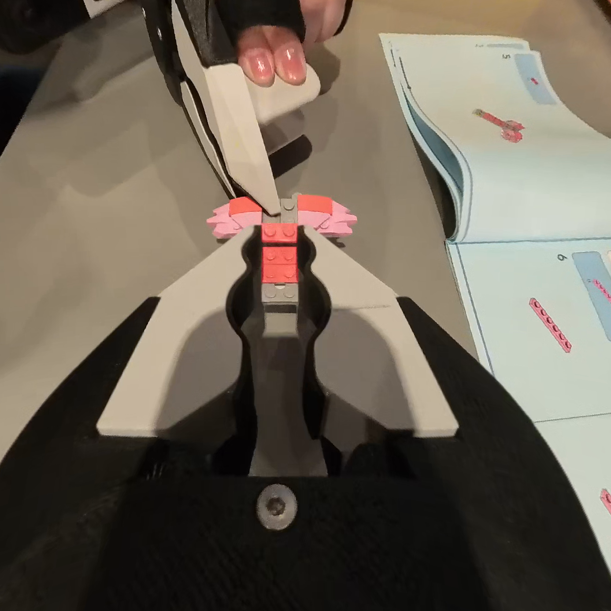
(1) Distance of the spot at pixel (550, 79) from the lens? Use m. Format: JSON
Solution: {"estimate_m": 0.276}
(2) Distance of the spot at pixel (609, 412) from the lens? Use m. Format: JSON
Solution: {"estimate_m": 0.205}
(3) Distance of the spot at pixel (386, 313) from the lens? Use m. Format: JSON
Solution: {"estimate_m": 0.093}
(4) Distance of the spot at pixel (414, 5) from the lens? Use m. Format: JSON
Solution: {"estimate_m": 0.277}
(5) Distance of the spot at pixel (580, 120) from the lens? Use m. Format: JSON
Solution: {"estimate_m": 0.254}
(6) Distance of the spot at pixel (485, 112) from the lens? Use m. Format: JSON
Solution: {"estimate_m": 0.245}
